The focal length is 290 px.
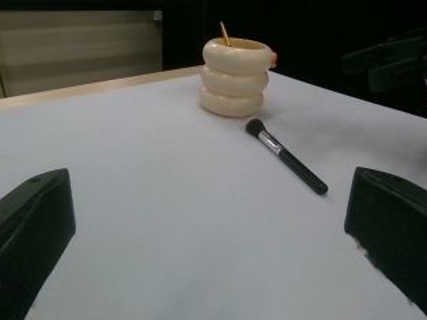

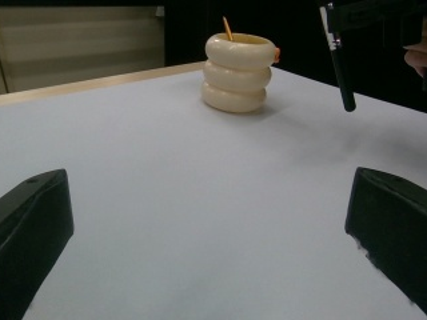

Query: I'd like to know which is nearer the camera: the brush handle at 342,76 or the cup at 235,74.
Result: the brush handle
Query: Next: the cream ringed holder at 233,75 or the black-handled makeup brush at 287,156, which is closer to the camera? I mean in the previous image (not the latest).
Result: the black-handled makeup brush
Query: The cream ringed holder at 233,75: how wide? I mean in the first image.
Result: 9.3 cm
